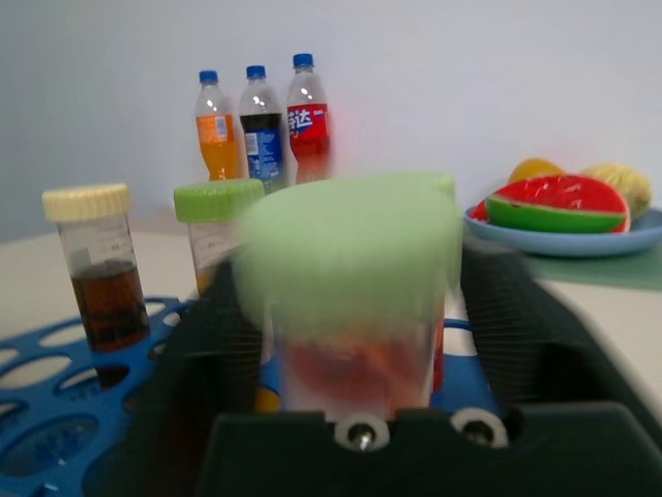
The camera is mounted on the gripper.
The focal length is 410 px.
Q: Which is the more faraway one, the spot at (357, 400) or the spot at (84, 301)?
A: the spot at (84, 301)
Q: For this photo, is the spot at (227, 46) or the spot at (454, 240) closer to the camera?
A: the spot at (454, 240)
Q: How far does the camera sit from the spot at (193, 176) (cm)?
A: around 81.1 centimetres
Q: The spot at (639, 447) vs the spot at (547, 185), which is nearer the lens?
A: the spot at (639, 447)
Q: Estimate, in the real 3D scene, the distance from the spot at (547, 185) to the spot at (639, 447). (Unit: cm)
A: around 43.6 centimetres
